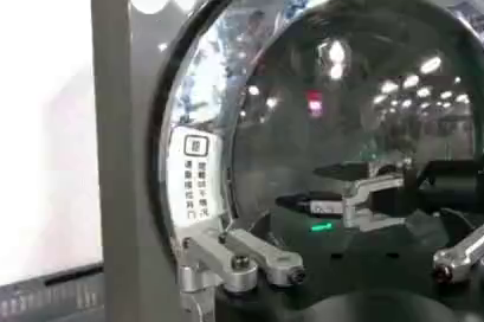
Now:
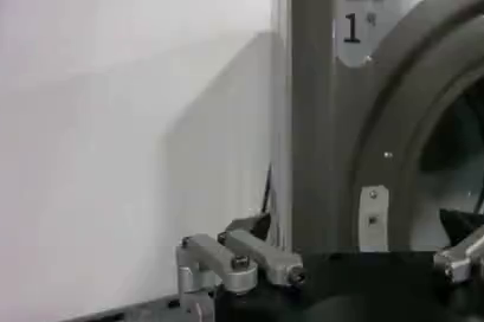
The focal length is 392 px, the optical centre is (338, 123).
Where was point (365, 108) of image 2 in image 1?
[165, 54]
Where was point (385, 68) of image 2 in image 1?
[184, 14]
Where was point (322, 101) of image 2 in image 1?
[120, 48]
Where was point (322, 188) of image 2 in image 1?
[125, 135]
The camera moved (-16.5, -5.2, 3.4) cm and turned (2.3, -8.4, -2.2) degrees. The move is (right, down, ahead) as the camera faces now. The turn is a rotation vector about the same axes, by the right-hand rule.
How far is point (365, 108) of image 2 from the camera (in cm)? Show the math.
In image 1: (165, 54)
Lens distortion: small
With the camera's turn undone = (165, 54) rotated by (-2.3, 8.4, 2.2) degrees = (233, 68)
Shift in x = 233 - 365 = -132 px
Pixels from centre = 233 - 338 = -105 px
Depth = (focal length * move right - pixels from centre * move ahead) / shift = (392 * (-16.5) - (-105) * 3.4) / (-132) = (-6468 - (-357)) / (-132) = -6111 / (-132) = 46.3 cm
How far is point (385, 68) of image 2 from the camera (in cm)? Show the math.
In image 1: (184, 14)
Lens distortion: small
With the camera's turn undone = (184, 14) rotated by (-2.3, 8.4, 2.2) degrees = (252, 31)
Shift in x = 252 - 385 = -133 px
Pixels from centre = 252 - 338 = -86 px
Depth = (focal length * move right - pixels from centre * move ahead) / shift = (392 * (-16.5) - (-86) * 3.4) / (-133) = (-6468 - (-292.4)) / (-133) = -6175.6 / (-133) = 46.4 cm
